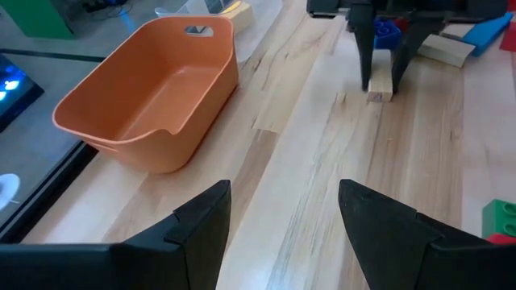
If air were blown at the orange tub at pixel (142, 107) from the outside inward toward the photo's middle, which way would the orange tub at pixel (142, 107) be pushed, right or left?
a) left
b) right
b

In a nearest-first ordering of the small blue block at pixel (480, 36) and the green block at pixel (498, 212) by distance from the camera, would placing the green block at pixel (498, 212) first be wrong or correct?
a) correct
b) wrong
a

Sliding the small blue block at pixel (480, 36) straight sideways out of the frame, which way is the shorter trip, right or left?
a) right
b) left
a

